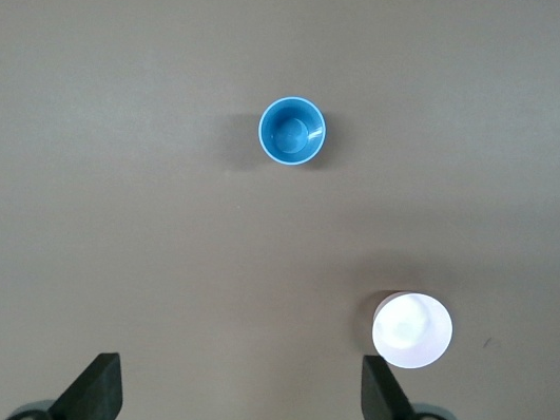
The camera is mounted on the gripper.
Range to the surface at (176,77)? 60.3 cm.
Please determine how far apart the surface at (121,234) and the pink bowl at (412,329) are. 47.6 cm.
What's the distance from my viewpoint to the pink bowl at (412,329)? 63.0 cm.
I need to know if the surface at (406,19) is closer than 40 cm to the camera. No.
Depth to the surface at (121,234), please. 63.0 cm.
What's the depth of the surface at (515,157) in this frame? 61.5 cm.
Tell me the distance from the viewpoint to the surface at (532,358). 65.3 cm.
